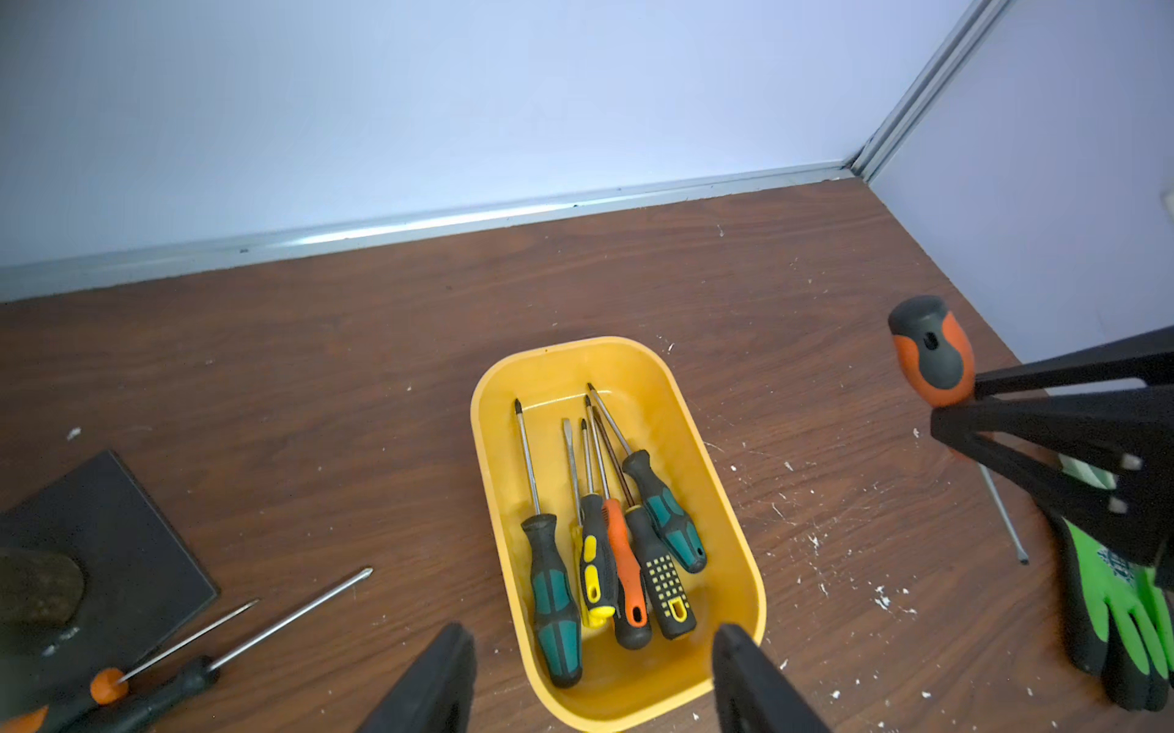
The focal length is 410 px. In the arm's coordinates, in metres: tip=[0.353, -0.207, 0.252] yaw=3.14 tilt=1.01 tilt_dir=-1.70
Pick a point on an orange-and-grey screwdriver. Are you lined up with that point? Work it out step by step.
Orange-and-grey screwdriver: pixel (935, 355)
Where the gripper would land, going straight down: (533, 642)
Error right in the image ~ 0.162 m
Error up in the image ~ 0.101 m
Image right, in the arm's axes = (cos(yaw), sin(yaw)) = (cos(3.14), sin(3.14)) = (-1.000, 0.002)
Image up, in the arm's axes = (-sin(yaw), cos(yaw)) = (-0.002, -1.000)
Move = error right * image right + error up * image up = 0.162 * (-1.000, 0.002) + 0.101 * (-0.002, -1.000) = (-0.162, -0.101) m
Goal = tip + move = (0.353, -0.207) + (-0.162, -0.101) = (0.191, -0.308) m
Distance to move = sqrt((-0.162)**2 + (-0.101)**2) = 0.191 m
Lined up (within 0.02 m)? 0.191 >= 0.02, so no
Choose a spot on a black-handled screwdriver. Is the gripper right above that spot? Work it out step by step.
Black-handled screwdriver: pixel (674, 525)
Where the gripper would land, going straight down: (533, 642)
Error right in the image ~ 0.108 m
Error up in the image ~ 0.074 m
Image right, in the arm's axes = (cos(yaw), sin(yaw)) = (cos(3.14), sin(3.14)) = (-1.000, 0.002)
Image up, in the arm's axes = (-sin(yaw), cos(yaw)) = (-0.002, -1.000)
Move = error right * image right + error up * image up = 0.108 * (-1.000, 0.002) + 0.074 * (-0.002, -1.000) = (-0.108, -0.074) m
Goal = tip + move = (0.353, -0.207) + (-0.108, -0.074) = (0.245, -0.281) m
Distance to move = sqrt((-0.108)**2 + (-0.074)**2) = 0.131 m
Lined up (within 0.02 m)? 0.131 >= 0.02, so no
